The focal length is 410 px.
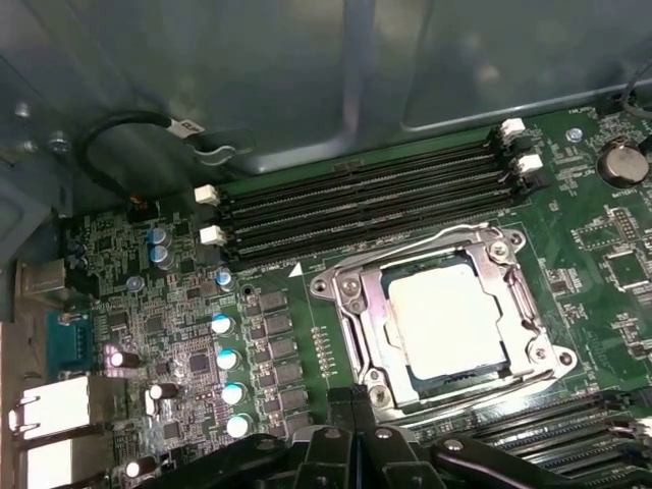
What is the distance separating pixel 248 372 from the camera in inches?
6.72

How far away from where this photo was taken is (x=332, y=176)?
0.646ft

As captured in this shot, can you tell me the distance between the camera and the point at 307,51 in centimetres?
14.2

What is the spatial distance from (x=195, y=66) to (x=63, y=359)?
128 mm

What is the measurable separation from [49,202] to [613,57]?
0.807ft

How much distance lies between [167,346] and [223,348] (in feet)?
0.081

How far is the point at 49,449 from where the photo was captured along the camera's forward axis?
0.136 m

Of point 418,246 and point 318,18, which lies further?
point 418,246

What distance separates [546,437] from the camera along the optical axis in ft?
0.519

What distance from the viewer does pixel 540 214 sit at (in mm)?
193

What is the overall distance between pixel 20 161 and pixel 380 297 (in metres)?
0.140

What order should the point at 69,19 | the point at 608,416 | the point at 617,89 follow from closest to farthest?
the point at 69,19
the point at 608,416
the point at 617,89

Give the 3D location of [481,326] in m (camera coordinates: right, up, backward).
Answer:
(0.066, -0.032, -0.168)

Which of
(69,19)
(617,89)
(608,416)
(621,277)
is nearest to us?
(69,19)

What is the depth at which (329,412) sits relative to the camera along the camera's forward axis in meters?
0.136

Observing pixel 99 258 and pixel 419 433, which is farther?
pixel 99 258

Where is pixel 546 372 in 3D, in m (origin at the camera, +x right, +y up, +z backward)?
(0.092, -0.051, -0.166)

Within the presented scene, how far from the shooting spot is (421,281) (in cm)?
17.4

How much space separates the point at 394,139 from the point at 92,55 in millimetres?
133

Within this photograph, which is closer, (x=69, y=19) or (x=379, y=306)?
(x=69, y=19)

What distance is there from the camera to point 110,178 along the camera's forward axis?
168 millimetres

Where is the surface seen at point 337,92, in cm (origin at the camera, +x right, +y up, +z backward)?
(0.6, 6.4, -16.5)

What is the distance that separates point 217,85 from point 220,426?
0.133m
